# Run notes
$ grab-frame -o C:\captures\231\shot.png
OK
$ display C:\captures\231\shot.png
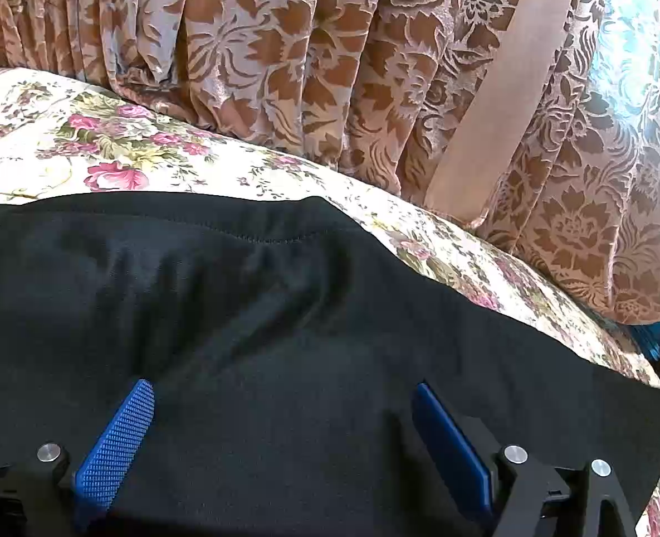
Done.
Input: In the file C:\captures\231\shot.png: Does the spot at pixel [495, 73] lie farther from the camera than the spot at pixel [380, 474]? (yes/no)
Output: yes
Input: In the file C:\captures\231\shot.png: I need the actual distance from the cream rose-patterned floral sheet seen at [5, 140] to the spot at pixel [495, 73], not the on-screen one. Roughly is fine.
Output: around 60 centimetres
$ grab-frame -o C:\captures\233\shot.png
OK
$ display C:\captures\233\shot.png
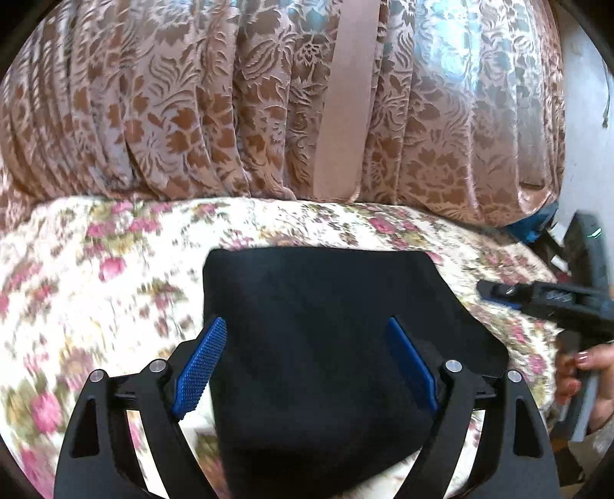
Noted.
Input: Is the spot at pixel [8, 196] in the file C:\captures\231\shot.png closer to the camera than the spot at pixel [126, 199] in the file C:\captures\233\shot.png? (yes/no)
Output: yes
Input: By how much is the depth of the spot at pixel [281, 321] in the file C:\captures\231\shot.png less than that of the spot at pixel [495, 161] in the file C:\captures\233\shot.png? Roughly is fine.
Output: 32 centimetres
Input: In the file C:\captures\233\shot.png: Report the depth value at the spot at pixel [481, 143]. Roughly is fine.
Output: around 46 centimetres
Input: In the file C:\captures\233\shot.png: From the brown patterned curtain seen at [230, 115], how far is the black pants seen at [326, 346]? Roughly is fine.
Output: around 42 centimetres
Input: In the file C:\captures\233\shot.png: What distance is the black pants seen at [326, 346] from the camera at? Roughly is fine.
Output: around 22 centimetres
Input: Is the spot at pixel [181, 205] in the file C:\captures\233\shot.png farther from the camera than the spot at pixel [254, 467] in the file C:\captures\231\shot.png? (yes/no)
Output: yes
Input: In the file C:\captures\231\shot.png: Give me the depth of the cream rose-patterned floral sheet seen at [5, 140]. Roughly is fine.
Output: around 20 centimetres
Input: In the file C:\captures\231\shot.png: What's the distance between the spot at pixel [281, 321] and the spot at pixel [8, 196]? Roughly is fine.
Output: around 21 centimetres
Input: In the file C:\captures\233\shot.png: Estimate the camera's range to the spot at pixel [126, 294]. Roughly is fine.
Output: around 24 centimetres
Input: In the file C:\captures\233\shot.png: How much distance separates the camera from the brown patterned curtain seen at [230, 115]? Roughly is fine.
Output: around 38 centimetres
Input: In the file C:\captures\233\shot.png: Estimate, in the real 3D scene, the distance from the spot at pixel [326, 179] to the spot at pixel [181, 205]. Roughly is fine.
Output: around 33 centimetres
